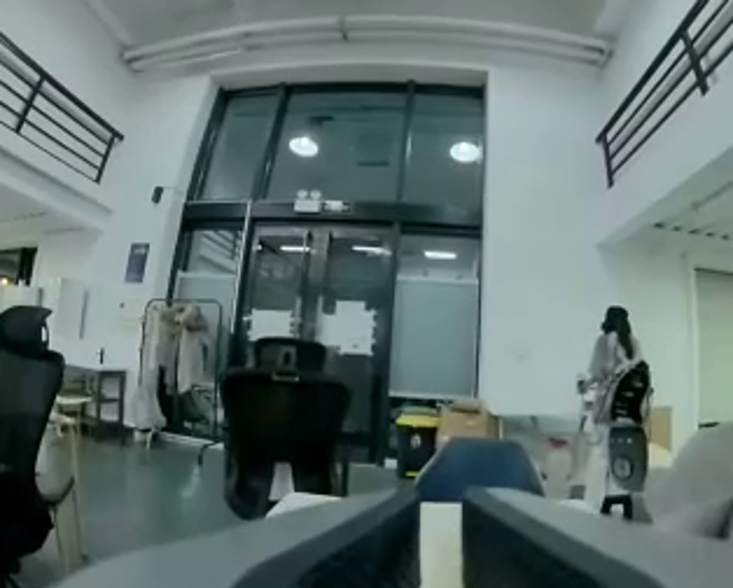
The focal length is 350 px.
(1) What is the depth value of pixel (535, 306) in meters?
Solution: 3.08 m
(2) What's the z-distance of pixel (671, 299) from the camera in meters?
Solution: 2.80 m
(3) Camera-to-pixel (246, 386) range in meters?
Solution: 1.31 m
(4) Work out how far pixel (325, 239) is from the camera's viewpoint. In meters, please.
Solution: 3.83 m
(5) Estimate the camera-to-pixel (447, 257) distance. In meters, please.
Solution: 3.61 m
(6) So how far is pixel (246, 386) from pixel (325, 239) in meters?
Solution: 2.69 m
